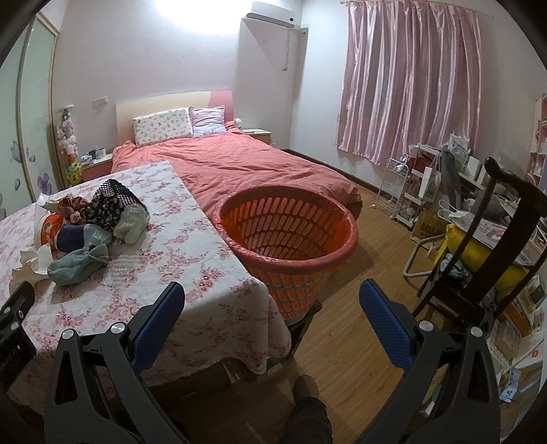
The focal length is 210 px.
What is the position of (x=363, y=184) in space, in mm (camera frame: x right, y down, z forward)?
(1141, -488, 2483)

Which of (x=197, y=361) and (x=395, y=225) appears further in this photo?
(x=395, y=225)

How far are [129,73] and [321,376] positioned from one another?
3025 mm

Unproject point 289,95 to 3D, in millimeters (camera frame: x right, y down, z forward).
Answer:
(245, -1988, 2864)

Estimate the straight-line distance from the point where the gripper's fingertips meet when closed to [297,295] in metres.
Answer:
0.237

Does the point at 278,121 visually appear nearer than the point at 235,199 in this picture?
No

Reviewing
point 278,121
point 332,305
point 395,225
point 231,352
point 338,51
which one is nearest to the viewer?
point 231,352

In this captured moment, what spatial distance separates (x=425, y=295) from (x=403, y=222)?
1225 mm

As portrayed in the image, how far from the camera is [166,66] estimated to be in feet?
5.533

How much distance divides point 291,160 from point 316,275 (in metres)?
1.312

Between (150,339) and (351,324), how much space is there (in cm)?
106.6

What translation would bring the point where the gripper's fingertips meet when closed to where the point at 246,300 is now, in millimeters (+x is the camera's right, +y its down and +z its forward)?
(-33, 55, 107)

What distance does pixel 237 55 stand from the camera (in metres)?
2.096

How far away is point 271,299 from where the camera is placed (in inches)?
10.32

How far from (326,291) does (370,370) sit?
0.509 meters

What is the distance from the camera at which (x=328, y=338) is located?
85.9 centimetres

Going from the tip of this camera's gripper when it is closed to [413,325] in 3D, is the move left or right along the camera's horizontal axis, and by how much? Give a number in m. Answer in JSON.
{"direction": "right", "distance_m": 0.054}

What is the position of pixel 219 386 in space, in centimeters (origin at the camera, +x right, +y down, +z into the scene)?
(-20.6, 62.4, 60.3)

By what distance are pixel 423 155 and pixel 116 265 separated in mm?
2112

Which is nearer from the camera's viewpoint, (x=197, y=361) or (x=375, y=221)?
(x=197, y=361)

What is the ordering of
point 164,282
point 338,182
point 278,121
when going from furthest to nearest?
point 278,121
point 338,182
point 164,282

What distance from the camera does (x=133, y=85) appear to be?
158.1cm

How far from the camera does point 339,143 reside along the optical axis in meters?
2.543

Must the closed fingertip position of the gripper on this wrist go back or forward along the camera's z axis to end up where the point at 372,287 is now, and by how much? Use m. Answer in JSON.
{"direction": "back", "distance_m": 0.035}

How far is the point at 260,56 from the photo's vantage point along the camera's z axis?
2.271 m

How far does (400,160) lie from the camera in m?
1.720

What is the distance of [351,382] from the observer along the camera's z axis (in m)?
0.661
